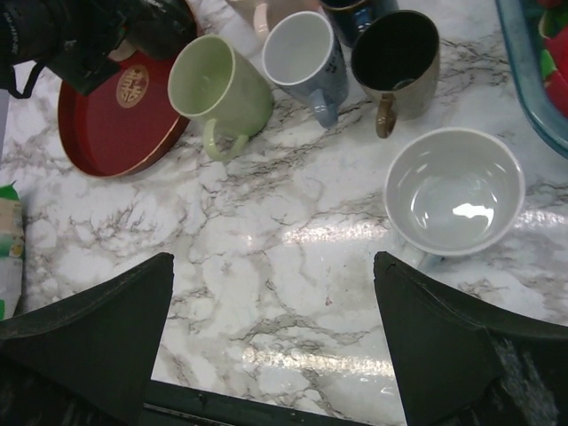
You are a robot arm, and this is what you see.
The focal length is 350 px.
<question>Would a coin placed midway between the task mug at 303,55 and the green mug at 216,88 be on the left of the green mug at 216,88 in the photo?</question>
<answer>no</answer>
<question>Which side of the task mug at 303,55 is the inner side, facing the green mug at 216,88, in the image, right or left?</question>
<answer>left</answer>
